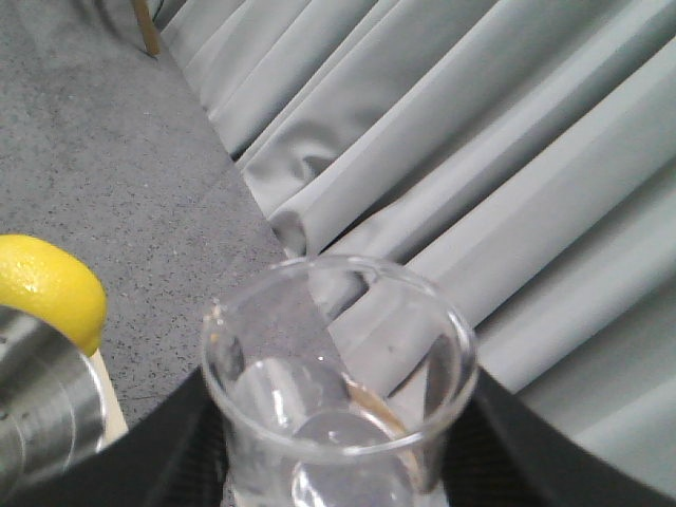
### Depth-wise, point (218,142) or point (135,141): which comes first?
It looks like point (135,141) is nearer.

### Depth-wise, point (173,88) or point (95,407): which comes first?
It looks like point (95,407) is nearer.

### Depth-wise, point (491,25) or point (31,189): which comes first?
It looks like point (31,189) is nearer.

### Say the depth of point (555,104). (in centimetres)
The depth is 51.5cm.

